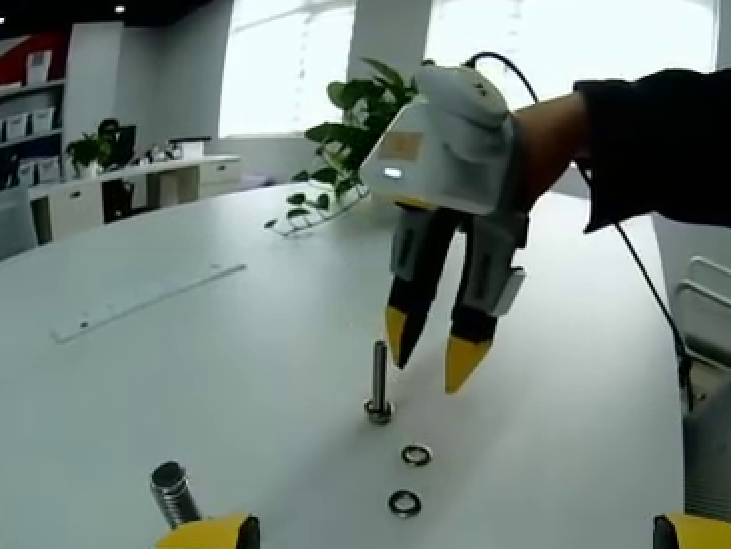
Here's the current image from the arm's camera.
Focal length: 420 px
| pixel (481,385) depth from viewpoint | 0.333m |
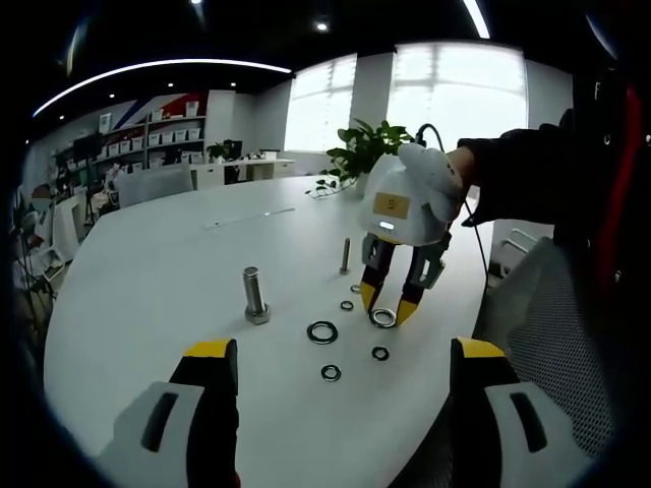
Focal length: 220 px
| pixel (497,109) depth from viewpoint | 1.474m |
